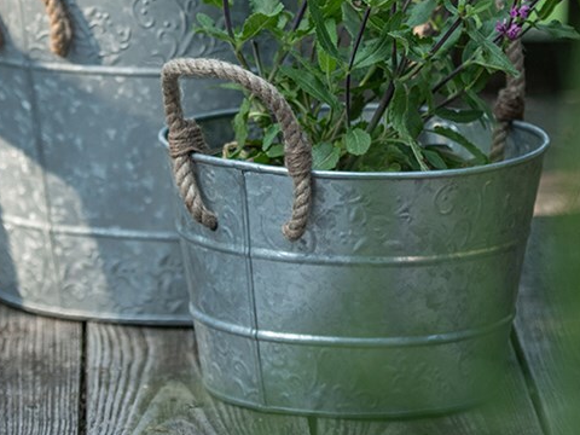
the braided rope handle loop at <195, 139> est. width (m): 0.10
length of the braided rope handle loop at <195, 139> (m): 0.15
camera depth of the large metal bucket planter at <61, 122> (m): 1.98
